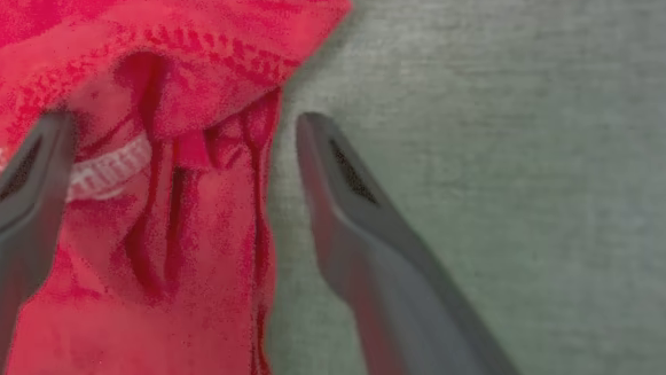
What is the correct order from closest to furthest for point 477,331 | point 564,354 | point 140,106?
point 477,331, point 140,106, point 564,354

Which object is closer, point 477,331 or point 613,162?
point 477,331

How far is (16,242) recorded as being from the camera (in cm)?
7.1

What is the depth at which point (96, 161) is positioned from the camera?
0.359ft

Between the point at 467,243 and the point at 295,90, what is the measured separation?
47mm

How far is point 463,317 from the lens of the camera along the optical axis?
0.254 ft

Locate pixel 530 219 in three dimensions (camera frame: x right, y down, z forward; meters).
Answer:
(0.038, 0.006, 0.128)

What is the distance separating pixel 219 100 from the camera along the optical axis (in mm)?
111

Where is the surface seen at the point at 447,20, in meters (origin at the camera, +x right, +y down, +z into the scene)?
(0.023, -0.034, 0.120)

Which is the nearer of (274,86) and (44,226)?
(44,226)

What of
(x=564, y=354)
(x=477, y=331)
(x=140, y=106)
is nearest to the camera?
(x=477, y=331)

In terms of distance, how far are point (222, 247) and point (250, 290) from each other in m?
0.011

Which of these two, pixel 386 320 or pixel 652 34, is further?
pixel 652 34

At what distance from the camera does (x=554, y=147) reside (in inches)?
4.91

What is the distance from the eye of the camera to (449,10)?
0.120 m

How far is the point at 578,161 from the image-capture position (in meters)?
0.125

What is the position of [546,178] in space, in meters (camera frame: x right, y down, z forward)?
(0.041, -0.003, 0.126)

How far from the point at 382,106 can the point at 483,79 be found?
20mm

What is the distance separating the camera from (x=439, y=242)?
12.9 cm

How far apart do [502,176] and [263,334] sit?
61mm

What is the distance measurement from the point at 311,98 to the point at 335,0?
0.85 inches

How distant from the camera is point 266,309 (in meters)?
0.131
